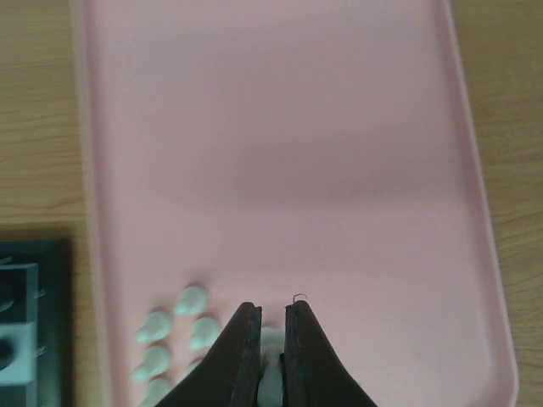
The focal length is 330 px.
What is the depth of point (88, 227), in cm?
20.3
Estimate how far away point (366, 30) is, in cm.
20.3
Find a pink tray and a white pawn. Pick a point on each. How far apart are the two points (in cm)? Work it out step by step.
Pink tray: pixel (282, 147), depth ≈ 19.9 cm
White pawn: pixel (155, 364), depth ≈ 18.9 cm
Offset across the image ≈ 14.5 cm
Depth offset = 19.9 - 18.9 = 1.0 cm
Straight-line distance = √(offset across the image² + depth offset²) = √(14.5² + 1.0²) = 14.5 cm
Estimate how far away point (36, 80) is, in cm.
21.2
